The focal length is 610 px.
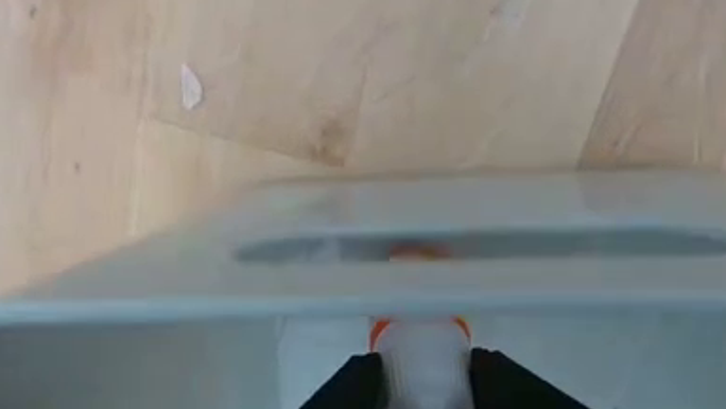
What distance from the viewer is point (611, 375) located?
0.434ft

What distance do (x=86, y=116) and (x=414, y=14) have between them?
0.072 metres

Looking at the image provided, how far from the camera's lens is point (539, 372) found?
134mm

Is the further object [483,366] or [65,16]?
[65,16]

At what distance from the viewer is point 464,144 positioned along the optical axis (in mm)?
125

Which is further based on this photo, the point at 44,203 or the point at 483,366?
the point at 44,203

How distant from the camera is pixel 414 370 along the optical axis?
0.092 meters

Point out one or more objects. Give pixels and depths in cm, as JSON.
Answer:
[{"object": "small white bottle", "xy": [424, 387], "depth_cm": 9.1}]

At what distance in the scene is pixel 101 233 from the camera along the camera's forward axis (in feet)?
0.452

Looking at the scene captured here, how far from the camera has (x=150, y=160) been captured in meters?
0.132

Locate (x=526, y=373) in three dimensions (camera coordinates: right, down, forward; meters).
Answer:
(0.025, 0.025, 0.090)

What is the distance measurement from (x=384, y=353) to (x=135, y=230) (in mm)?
70

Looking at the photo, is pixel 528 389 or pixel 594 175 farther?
pixel 594 175

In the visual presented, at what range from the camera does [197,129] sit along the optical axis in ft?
0.425

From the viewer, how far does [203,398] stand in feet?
0.462

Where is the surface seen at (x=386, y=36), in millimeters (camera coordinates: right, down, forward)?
(5, -32, 121)

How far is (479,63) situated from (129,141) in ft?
0.243
